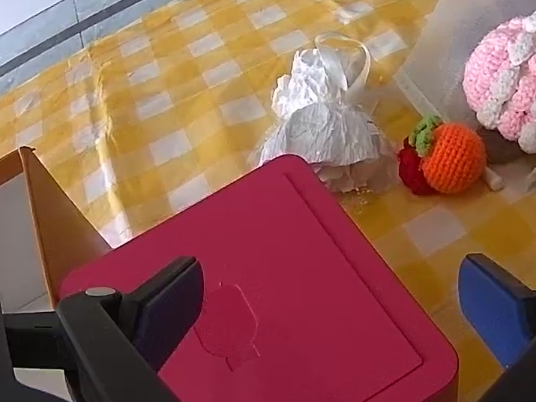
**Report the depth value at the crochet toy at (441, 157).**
Approximately 32.0 cm.

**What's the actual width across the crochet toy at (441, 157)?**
It's about 5.2 cm across.

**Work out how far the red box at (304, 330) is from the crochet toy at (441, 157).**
roughly 16.9 cm

